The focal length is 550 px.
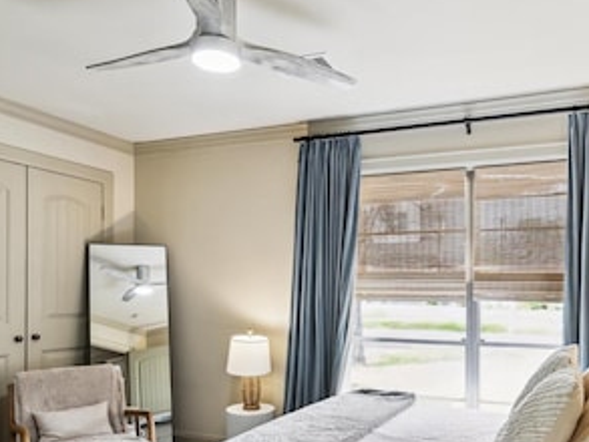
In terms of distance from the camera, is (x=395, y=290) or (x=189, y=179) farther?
(x=189, y=179)

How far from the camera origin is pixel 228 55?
86.8 inches

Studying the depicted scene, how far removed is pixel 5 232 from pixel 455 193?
9.87 feet

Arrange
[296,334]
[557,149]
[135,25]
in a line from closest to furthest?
1. [135,25]
2. [557,149]
3. [296,334]

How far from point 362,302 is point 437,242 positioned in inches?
28.5

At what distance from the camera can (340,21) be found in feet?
8.50

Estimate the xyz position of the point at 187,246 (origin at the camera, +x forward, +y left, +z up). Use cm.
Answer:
(463, 84, -23)

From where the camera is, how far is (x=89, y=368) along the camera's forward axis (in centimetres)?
368

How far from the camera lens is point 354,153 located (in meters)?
3.93

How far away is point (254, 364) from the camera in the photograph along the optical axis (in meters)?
3.81

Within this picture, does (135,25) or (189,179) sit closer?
(135,25)

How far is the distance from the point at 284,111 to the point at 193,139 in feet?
3.40

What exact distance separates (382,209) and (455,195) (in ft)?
1.78

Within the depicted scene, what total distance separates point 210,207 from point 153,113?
85 cm

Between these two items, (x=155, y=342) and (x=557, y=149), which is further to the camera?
(x=155, y=342)

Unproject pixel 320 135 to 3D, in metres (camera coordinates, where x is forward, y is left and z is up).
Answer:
(4.10, -0.22, 0.60)

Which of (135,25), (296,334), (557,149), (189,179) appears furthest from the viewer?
(189,179)

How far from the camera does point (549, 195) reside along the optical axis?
3.41 m

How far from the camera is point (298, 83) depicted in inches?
133

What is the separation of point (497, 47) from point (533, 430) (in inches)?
75.5

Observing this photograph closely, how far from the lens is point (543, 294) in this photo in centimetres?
335

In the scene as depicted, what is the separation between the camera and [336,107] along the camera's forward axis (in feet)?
12.5

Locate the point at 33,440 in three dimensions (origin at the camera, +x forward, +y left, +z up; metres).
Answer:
(3.32, 1.52, -1.32)
